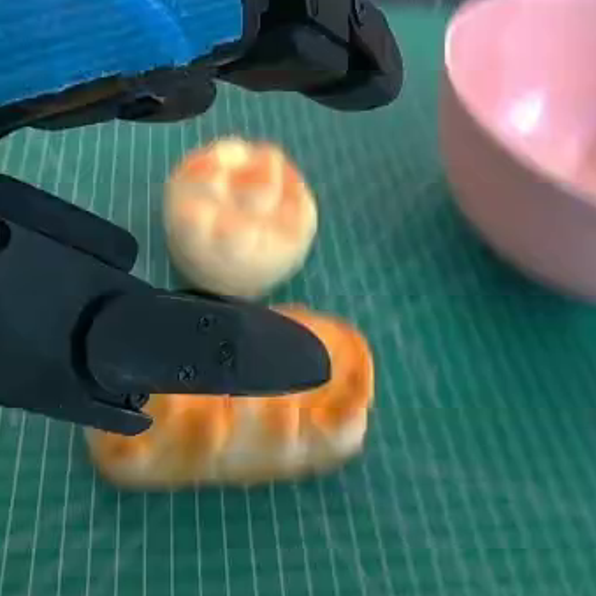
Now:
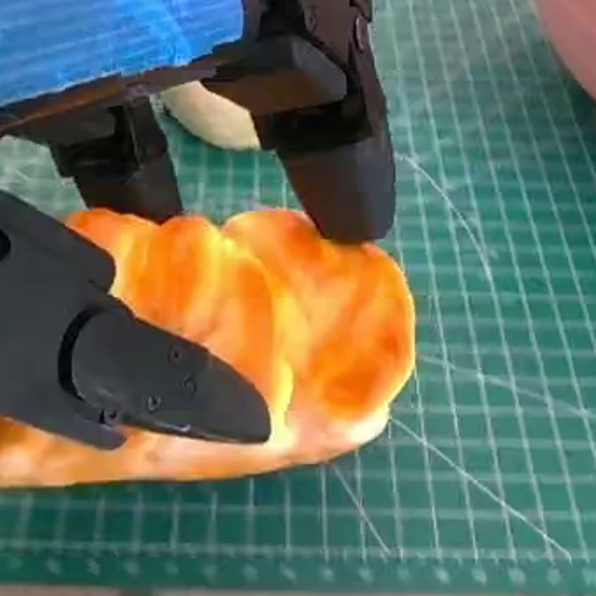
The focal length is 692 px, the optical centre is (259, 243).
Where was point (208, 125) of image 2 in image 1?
[212, 286]
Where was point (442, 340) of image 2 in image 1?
[403, 442]
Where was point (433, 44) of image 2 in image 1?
[369, 208]
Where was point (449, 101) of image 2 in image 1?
[386, 254]
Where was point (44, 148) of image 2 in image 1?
hidden
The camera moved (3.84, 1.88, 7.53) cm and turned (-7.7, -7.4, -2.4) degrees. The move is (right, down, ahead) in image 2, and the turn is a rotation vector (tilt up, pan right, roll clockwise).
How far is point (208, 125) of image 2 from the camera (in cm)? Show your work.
In image 1: (212, 286)
Lens distortion: small
Corrected for the turn = (212, 286) rotated by (7.7, 7.4, 2.4) degrees = (302, 193)
Parallax in x = 302 - 208 = 94 px
Pixels from centre = 302 - 259 = 43 px
Depth = (focal length × move right - pixels from centre × move ahead) / parallax = (692 × 3.84 - 43 × 7.53) / 94 = (2657.28 - 323.79) / 94 = 2333.49 / 94 = 24.8 cm
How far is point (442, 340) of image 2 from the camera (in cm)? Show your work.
In image 1: (403, 442)
Lens distortion: small
Corrected for the turn = (403, 442) rotated by (7.7, 7.4, 2.4) degrees = (487, 357)
Parallax in x = 487 - 442 = 45 px
Pixels from centre = 487 - 259 = 228 px
Depth = (focal length × move right - pixels from centre × move ahead) / parallax = (692 × 3.84 - 228 × 7.53) / 45 = (2657.28 - 1716.84) / 45 = 940.44 / 45 = 20.9 cm
